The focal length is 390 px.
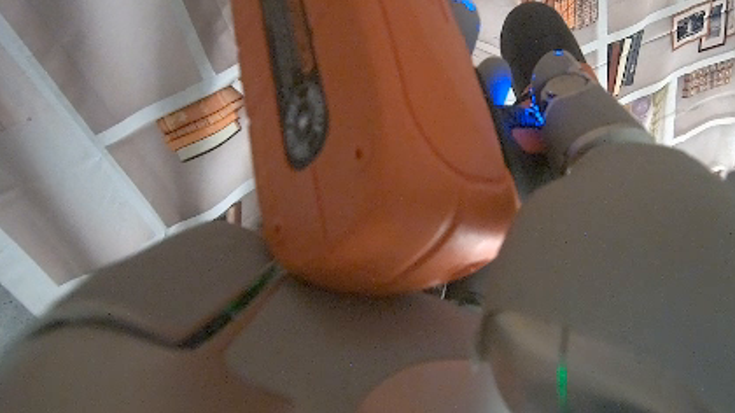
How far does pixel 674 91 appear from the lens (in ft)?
2.569

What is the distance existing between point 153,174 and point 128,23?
190mm

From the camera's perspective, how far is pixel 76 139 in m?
0.591

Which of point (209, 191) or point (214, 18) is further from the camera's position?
point (209, 191)

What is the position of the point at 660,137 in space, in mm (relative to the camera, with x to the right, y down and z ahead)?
(715, -156, 828)

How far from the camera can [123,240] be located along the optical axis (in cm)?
66.7

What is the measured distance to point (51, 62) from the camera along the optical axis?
551 mm

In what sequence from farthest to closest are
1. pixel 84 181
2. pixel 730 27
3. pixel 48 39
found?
pixel 730 27 > pixel 84 181 > pixel 48 39

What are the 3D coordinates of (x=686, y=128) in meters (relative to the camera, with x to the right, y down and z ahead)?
(0.800, -0.180, 0.837)

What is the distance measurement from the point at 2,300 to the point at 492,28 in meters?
0.827

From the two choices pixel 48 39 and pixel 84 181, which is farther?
pixel 84 181

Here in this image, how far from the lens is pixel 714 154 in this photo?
897mm

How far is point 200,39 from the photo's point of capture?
568 millimetres

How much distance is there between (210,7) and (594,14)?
2.144 feet

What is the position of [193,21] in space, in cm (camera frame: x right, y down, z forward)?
(-22.0, -22.5, 56.2)

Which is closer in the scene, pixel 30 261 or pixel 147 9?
pixel 147 9

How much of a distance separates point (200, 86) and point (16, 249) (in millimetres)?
320

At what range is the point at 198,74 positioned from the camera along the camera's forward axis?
58.5 cm

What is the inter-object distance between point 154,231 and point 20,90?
22.3 centimetres

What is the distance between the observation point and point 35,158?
59.0 cm

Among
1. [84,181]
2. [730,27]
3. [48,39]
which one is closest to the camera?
[48,39]

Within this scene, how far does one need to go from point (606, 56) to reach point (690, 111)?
32.7cm

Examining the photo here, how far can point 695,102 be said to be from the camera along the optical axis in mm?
809
